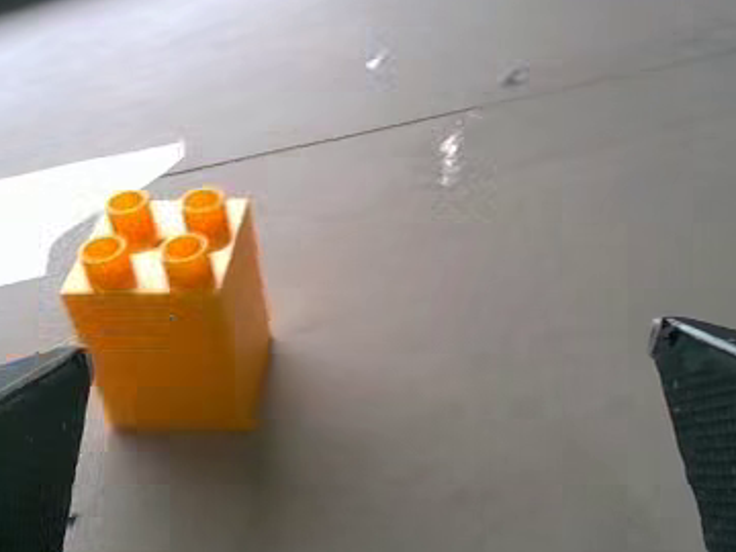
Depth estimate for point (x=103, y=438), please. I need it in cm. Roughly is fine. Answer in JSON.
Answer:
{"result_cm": 17}
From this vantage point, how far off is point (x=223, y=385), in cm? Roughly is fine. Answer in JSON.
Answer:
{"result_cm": 17}
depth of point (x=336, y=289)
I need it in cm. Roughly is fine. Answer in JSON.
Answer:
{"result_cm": 20}
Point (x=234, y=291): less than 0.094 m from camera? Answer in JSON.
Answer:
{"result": false}
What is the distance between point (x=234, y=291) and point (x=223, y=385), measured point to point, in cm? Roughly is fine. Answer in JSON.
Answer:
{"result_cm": 2}
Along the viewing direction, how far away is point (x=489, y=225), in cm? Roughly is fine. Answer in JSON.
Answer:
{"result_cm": 22}
